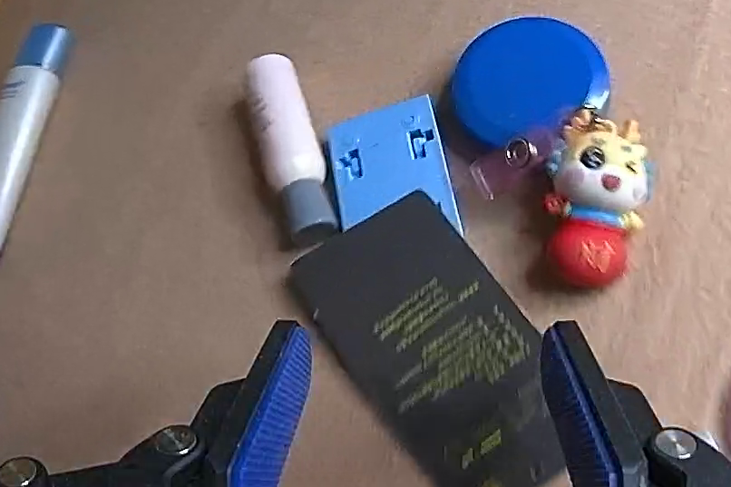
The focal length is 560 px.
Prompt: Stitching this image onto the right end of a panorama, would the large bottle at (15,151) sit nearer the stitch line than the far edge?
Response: Yes.

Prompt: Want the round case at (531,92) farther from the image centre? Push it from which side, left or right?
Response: Left.

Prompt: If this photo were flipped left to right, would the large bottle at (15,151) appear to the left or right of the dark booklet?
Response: Right.

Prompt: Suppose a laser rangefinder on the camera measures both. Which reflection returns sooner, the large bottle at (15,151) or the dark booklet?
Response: The dark booklet.

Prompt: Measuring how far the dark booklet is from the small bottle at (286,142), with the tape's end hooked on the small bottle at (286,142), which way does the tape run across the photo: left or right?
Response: Right.

